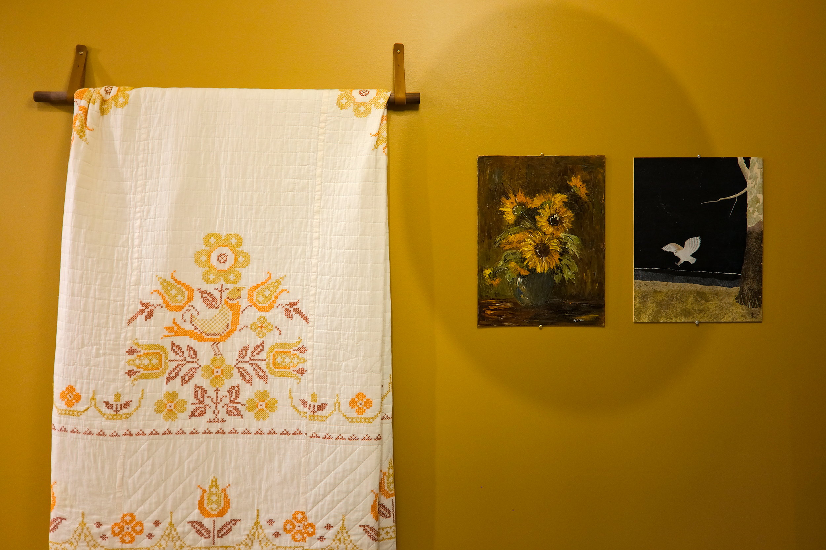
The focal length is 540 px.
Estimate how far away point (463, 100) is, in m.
1.320
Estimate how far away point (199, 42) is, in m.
1.310
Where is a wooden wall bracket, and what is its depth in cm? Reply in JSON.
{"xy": [83, 53], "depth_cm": 129.7}
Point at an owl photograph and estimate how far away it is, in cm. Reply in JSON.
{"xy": [698, 239], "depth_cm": 133.0}
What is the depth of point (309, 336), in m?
1.262
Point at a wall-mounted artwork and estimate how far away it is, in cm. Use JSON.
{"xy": [541, 240], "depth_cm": 131.2}
